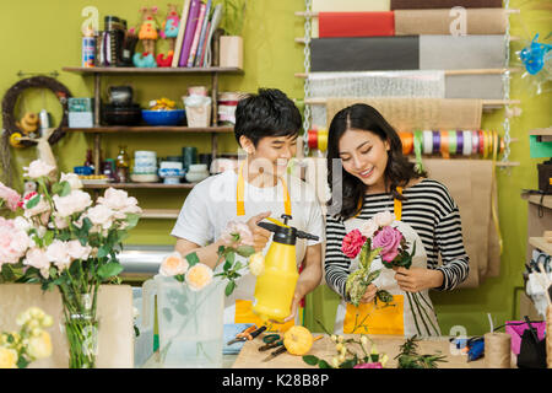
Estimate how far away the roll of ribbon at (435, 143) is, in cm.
305.7
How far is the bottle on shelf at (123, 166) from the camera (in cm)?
336.7
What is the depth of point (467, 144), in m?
3.055
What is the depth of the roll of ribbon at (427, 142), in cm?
305.7
